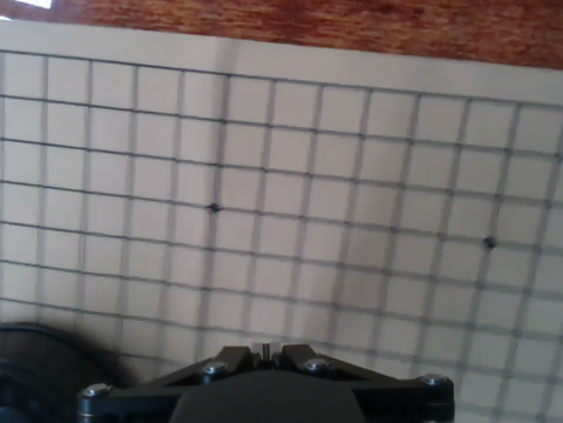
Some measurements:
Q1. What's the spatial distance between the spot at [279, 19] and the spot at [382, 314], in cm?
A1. About 16.0 centimetres.

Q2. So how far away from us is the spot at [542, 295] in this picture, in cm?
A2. 27.3 centimetres.

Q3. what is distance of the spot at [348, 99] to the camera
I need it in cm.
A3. It's roughly 26.2 centimetres from the lens.

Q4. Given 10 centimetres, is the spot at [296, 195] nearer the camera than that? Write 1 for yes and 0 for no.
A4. 0

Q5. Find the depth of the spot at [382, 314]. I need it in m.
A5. 0.283 metres.

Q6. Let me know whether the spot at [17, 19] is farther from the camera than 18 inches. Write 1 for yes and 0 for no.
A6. 0

